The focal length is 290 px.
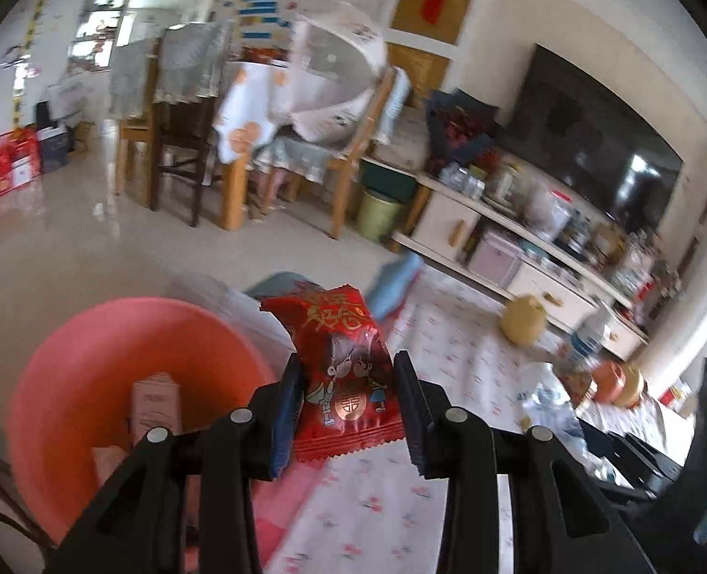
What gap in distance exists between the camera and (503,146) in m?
1.259

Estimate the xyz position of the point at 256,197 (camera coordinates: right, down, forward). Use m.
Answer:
(-0.543, -0.503, 1.513)

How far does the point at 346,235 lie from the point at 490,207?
0.760 meters

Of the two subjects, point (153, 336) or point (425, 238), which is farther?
point (425, 238)

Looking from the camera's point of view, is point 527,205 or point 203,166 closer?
point 203,166

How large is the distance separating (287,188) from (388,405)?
68.03 inches

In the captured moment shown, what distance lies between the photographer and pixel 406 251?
1523 mm

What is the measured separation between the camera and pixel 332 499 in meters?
0.172

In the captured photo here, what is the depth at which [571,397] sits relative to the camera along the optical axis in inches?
12.59

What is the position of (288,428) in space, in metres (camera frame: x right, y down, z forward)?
(-0.019, 0.042, 0.079)

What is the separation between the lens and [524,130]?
116.6cm

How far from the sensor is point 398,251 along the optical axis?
1520mm

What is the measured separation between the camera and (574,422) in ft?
0.517

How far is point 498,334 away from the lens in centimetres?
41.2

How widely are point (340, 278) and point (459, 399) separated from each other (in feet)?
3.116

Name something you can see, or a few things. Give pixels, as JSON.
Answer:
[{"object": "round pink plastic waste bucket", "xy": [69, 357]}]

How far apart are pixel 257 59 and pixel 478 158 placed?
1.311 meters

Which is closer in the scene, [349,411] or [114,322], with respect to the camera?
[349,411]
